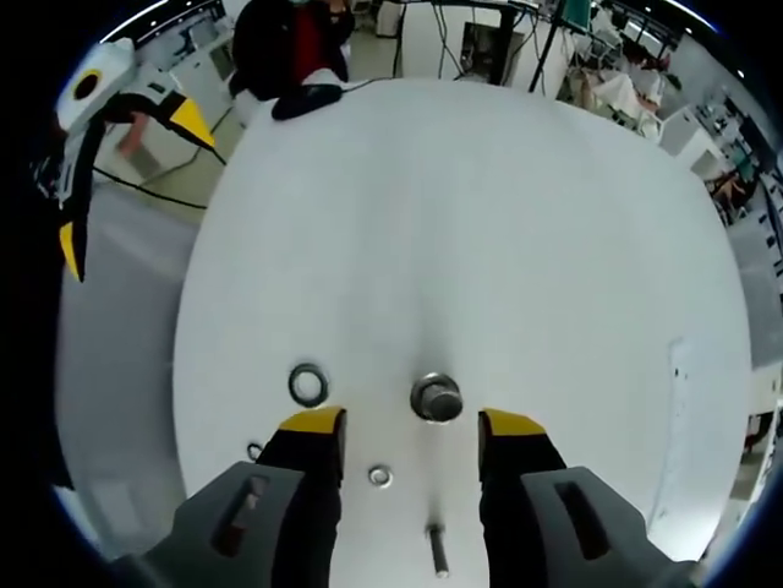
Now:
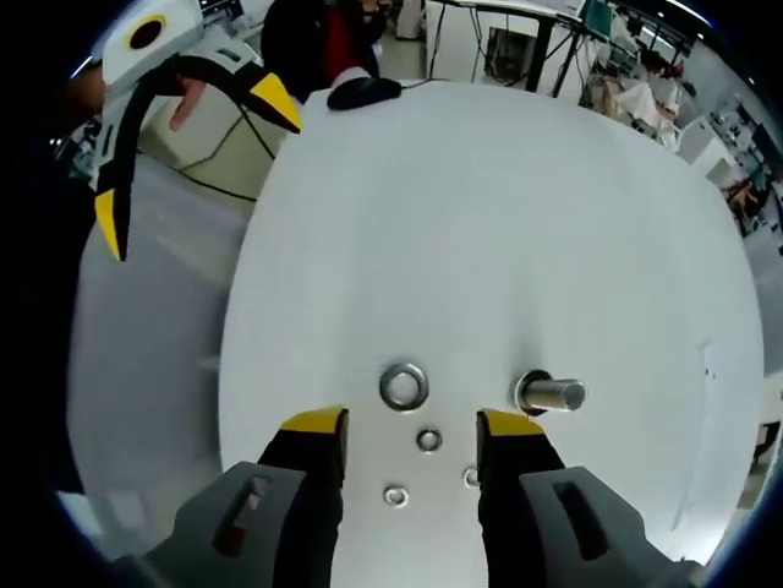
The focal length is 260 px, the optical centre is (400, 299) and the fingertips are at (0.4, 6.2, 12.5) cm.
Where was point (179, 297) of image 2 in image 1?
[139, 307]
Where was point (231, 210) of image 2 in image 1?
[183, 223]
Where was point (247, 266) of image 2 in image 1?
[198, 275]
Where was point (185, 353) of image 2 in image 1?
[146, 358]
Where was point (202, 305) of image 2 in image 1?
[159, 313]
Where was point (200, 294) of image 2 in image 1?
[157, 303]
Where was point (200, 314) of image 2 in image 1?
[158, 321]
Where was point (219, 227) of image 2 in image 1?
[171, 239]
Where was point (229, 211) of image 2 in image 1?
[180, 224]
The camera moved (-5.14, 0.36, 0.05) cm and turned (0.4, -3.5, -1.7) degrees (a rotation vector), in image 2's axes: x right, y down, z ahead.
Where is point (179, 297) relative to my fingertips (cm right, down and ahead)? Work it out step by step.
Same point in image 1: (139, 307)
Lens distortion: too large to triangulate
Depth ≈ 18.1 cm
Right of the camera ≈ -21.0 cm
Down from the camera ≈ -0.2 cm
Offset = (right, down, depth) − fingertips = (-21.0, -0.2, 18.1) − (0.4, 6.2, 12.5) = (-21.4, -6.4, 5.6) cm
Between the fingers? no
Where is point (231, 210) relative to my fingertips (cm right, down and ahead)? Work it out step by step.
Same point in image 1: (183, 223)
Lens distortion: too large to triangulate
Depth ≈ 22.9 cm
Right of the camera ≈ -18.4 cm
Down from the camera ≈ -9.8 cm
Offset = (right, down, depth) − fingertips = (-18.4, -9.8, 22.9) − (0.4, 6.2, 12.5) = (-18.8, -16.0, 10.4) cm
Between the fingers? no
